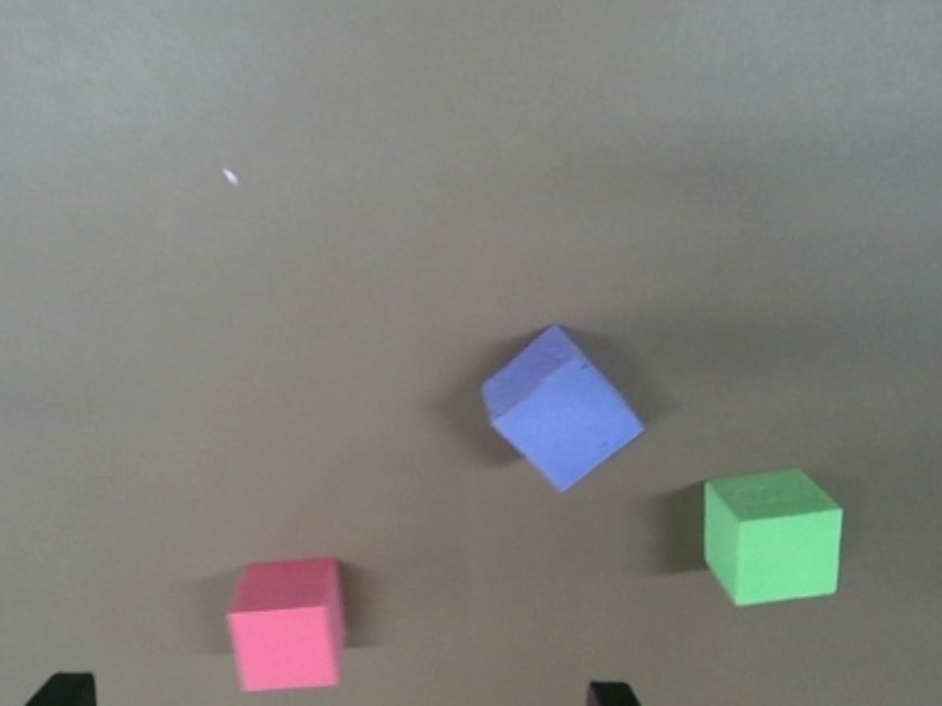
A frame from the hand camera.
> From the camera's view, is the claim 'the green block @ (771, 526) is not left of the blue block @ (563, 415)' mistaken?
no
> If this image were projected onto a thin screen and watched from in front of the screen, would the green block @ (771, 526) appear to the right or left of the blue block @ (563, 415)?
right
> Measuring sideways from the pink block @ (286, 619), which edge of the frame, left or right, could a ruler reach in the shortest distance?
left
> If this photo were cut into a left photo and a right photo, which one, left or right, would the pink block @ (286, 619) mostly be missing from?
right
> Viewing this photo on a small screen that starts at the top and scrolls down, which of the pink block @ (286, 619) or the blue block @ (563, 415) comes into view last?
the pink block
